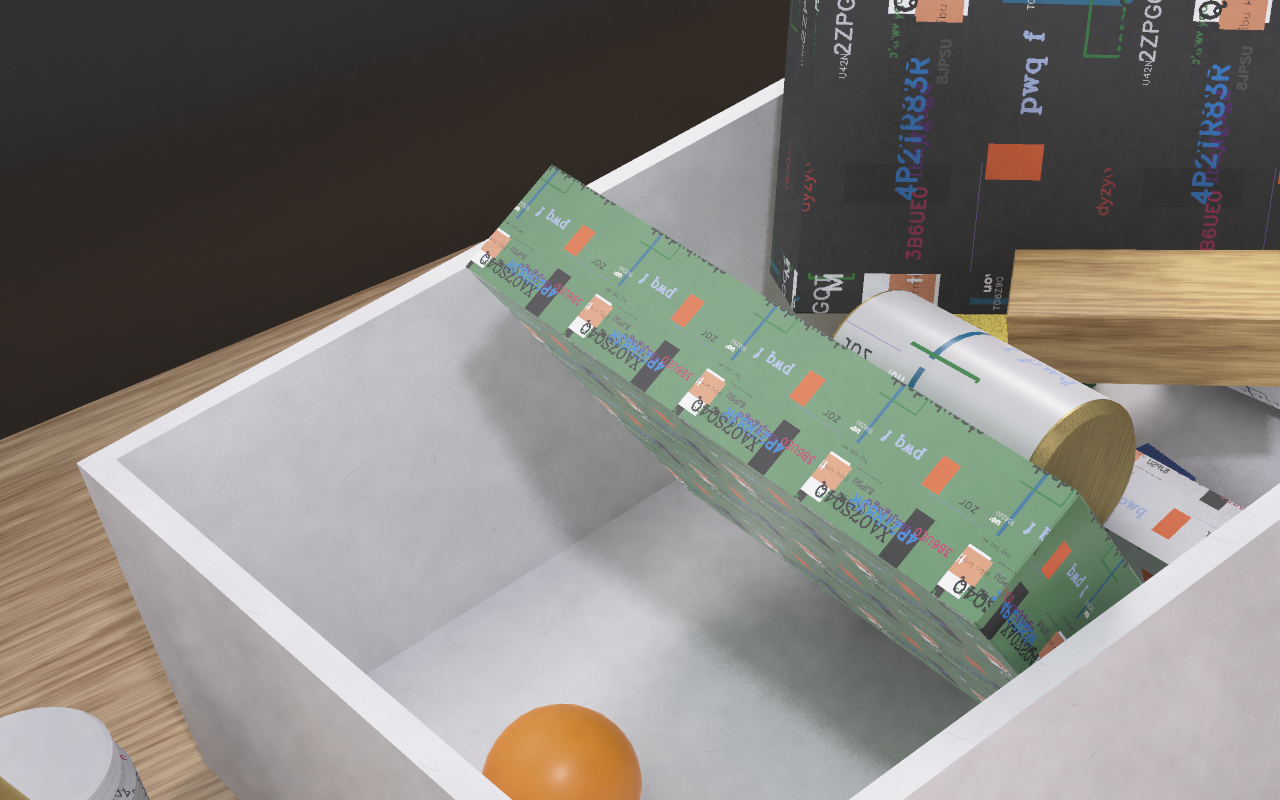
The distance between the lens and the spot at pixel (490, 333) is 101 cm.
Of the box seen at (808, 442) and the spot at pixel (1199, 255), the one in front from the camera's view is the box seen at (808, 442).
The box seen at (808, 442) and the spot at pixel (536, 743) sit about 20 cm from each other.
Going straight from the spot at pixel (1212, 483) to the spot at pixel (1212, 419) covers 5 cm.
The 3D distance between the spot at pixel (1123, 29) and the spot at pixel (490, 333) comes to 31 cm.
